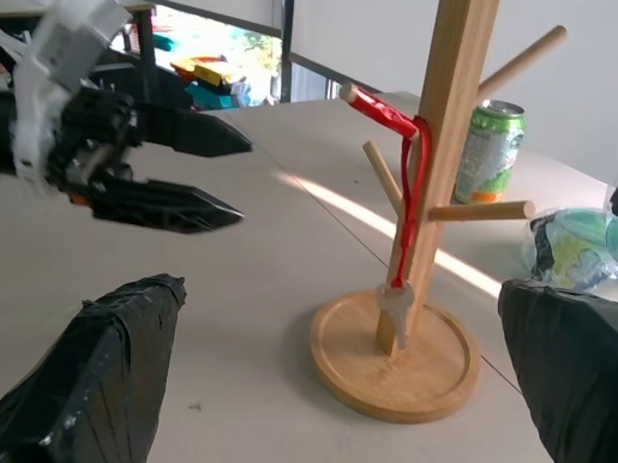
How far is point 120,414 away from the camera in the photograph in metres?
0.067

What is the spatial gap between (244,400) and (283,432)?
36mm

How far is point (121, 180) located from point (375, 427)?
215 mm

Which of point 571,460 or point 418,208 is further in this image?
point 418,208

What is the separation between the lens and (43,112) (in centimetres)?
24.9

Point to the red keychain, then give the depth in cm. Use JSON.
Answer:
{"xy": [407, 146], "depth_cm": 27.4}

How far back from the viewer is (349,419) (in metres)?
0.302

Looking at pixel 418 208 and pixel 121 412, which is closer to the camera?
pixel 121 412

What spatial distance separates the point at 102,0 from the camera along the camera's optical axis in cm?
24.0

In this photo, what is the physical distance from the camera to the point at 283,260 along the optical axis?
44.5 centimetres

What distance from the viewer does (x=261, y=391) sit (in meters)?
0.315

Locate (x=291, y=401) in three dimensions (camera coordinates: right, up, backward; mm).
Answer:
(-12, -113, -311)

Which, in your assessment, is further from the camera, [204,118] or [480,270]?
[480,270]

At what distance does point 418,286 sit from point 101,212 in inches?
7.99

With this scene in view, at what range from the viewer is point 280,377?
327mm

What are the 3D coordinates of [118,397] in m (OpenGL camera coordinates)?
(-0.028, -0.024, -0.066)

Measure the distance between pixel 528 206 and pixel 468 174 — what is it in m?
0.319

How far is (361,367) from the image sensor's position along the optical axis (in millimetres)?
324
